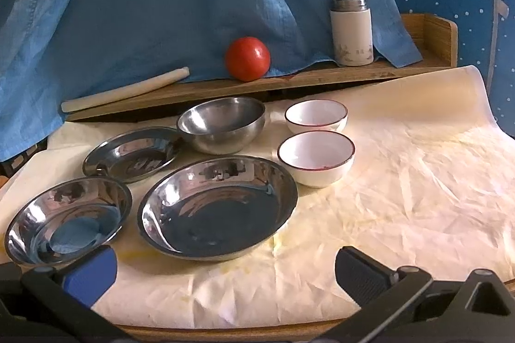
In order to be centred horizontally, the white thermos cup would have to be shifted to the left.
direction to move the red tomato at (x=247, y=58) to reach the white thermos cup, left or right: right
